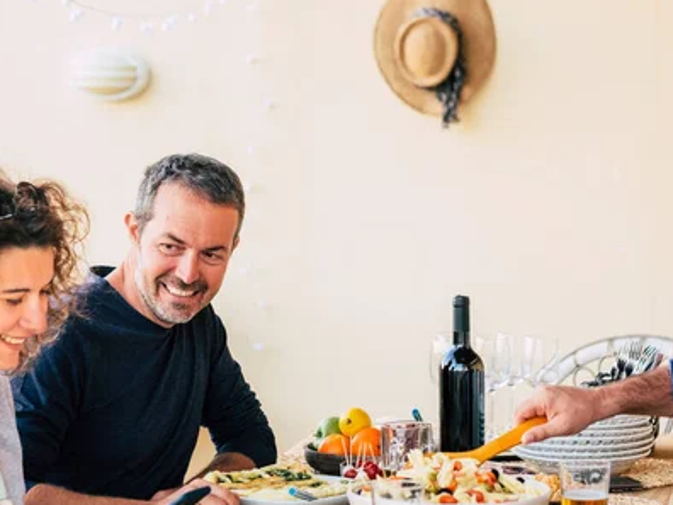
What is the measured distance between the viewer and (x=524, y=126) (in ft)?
13.7

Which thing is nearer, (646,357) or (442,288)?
(646,357)

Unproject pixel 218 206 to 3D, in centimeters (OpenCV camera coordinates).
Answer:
(-23, -9, 254)

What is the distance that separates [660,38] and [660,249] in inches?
26.4

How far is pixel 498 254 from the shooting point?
4225 millimetres

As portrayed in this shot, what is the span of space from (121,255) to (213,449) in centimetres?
75

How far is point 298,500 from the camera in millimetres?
2019

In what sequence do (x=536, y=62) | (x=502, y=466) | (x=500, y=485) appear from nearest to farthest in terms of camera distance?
1. (x=500, y=485)
2. (x=502, y=466)
3. (x=536, y=62)

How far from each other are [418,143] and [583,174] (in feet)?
1.84

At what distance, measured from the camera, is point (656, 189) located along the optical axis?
4048 millimetres

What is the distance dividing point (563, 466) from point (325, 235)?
2.58 meters

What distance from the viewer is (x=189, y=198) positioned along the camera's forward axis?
2515 mm

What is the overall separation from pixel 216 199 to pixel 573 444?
2.77 feet

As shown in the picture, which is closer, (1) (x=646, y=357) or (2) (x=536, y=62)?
(1) (x=646, y=357)

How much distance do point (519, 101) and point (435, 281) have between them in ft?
2.16

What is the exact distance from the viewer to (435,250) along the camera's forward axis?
428cm

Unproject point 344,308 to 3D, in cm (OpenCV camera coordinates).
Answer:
(3, 19, 436)

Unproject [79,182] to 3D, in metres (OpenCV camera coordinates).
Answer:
(-0.90, -0.24, 4.52)

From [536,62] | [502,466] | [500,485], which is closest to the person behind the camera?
[500,485]

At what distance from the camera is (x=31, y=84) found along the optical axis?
15.0 ft

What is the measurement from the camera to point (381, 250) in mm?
4331

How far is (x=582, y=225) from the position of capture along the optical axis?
414 cm

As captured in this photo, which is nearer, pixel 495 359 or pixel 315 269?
pixel 495 359
